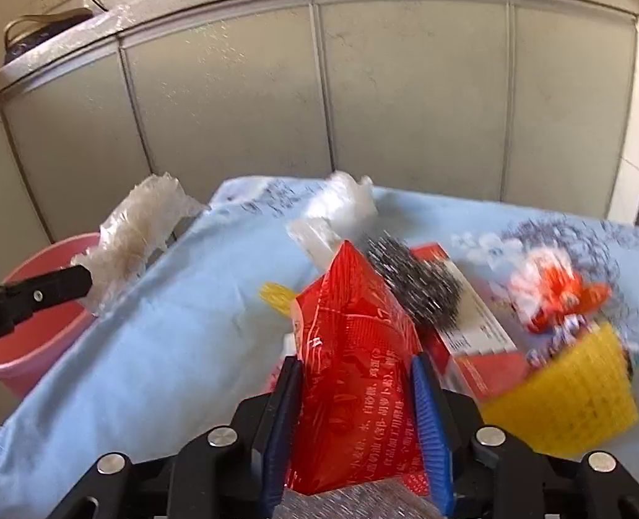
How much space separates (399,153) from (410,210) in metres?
0.457

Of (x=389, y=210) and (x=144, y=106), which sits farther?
(x=144, y=106)

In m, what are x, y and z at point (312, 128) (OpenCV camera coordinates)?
(-0.018, -0.264, 0.741)

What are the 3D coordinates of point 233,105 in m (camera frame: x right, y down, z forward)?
(-0.177, -0.307, 0.706)

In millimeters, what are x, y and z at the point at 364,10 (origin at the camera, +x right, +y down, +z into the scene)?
(73, -466, 600)

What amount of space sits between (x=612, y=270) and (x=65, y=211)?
3.543 ft

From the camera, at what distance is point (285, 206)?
1.320 ft

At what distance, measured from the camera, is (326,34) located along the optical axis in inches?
24.74

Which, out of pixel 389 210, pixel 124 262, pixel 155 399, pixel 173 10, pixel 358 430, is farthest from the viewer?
pixel 173 10

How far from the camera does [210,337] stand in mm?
273

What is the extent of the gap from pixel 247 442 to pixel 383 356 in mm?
56

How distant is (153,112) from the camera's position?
2.307 feet

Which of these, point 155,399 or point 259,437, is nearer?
point 259,437

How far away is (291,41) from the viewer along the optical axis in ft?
2.085

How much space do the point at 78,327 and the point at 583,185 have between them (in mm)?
1076

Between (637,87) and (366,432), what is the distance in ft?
3.413

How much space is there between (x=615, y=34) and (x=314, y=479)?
1.017 metres

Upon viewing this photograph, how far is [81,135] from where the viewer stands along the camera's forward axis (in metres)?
0.714

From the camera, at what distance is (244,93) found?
2.277 feet

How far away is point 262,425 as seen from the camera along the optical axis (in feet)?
0.278

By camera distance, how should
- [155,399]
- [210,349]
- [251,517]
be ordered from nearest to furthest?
[251,517] → [155,399] → [210,349]

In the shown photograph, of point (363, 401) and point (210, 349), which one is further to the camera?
point (210, 349)

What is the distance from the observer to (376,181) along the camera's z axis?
0.812m
